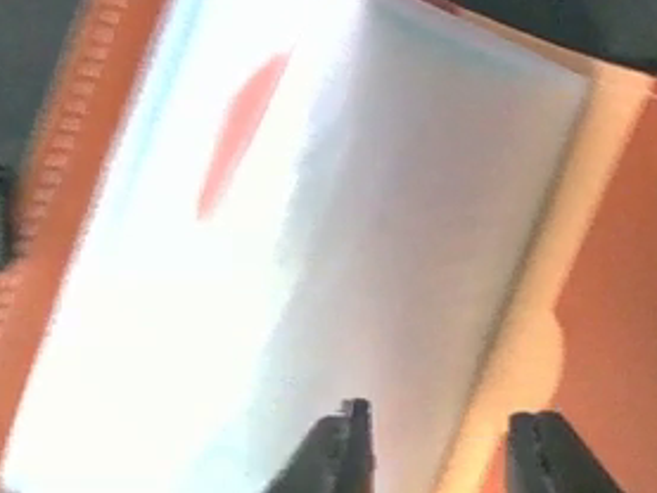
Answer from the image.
distance camera to the red blot at (243, 129): 13.0 centimetres.
the spot at (603, 273) camera distance: 14.1 centimetres.
the spot at (387, 302) z distance from camera: 14.1 centimetres.
the spot at (354, 219) vs the spot at (570, 24) nearer: The spot at (354, 219).
